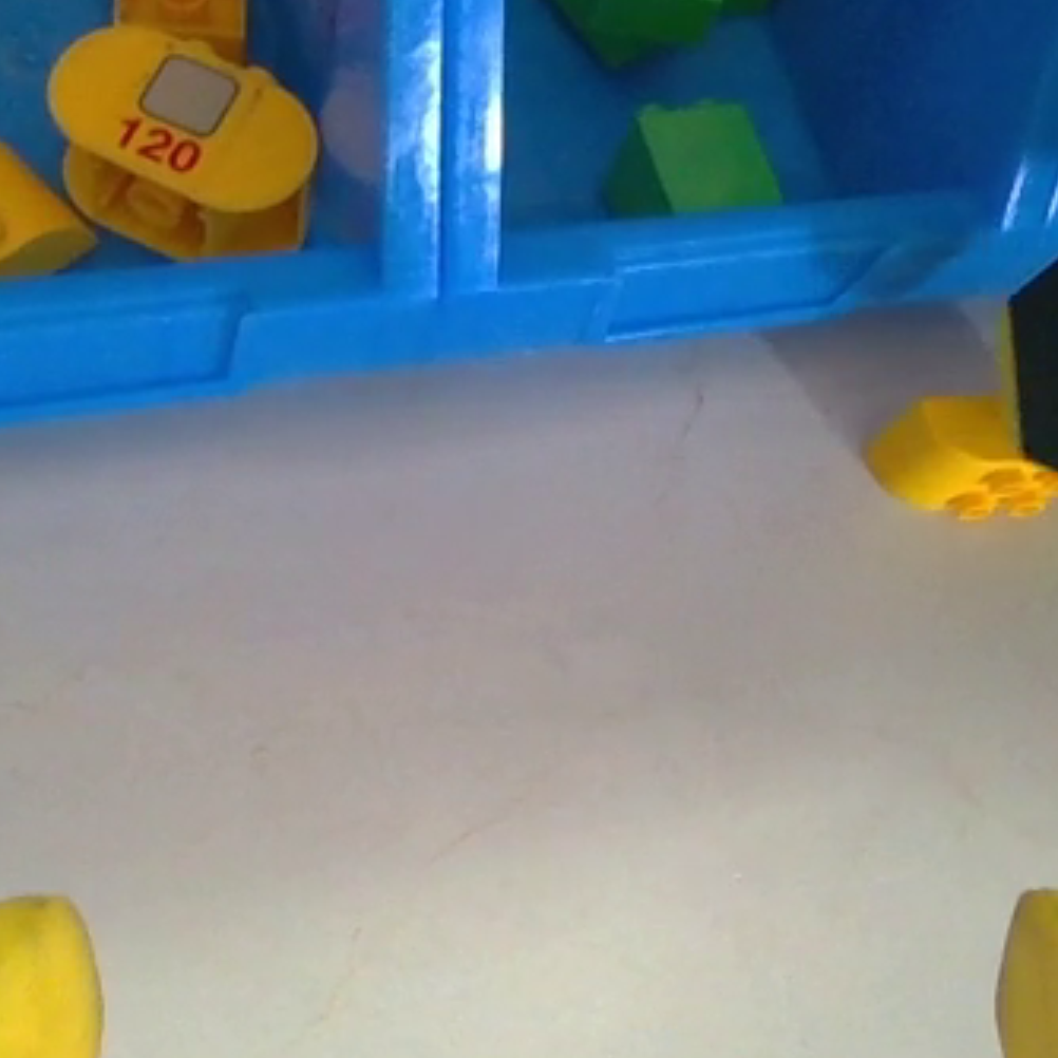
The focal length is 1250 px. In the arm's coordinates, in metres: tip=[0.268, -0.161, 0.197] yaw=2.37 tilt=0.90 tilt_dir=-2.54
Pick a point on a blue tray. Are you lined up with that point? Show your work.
Blue tray: at (929, 83)
Where the gripper would land if lowered vertically: (331, 1028)
Error right in the picture ~ 0.137 m
Error up in the picture ~ 0.225 m
Picture right, in the arm's axes = (cos(yaw), sin(yaw)) = (cos(2.37), sin(2.37)) = (-0.717, 0.697)
Picture up, in the arm's axes = (-sin(yaw), cos(yaw)) = (-0.697, -0.717)
Move = error right * picture right + error up * picture up = 0.137 * (-0.717, 0.697) + 0.225 * (-0.697, -0.717) = (-0.255, -0.066) m
New position = tip + move = (0.268, -0.161) + (-0.255, -0.066) = (0.013, -0.227) m
Distance to move = sqrt((-0.255)**2 + (-0.066)**2) = 0.263 m
Lined up (within 0.02 m)? 0.263 >= 0.02, so no
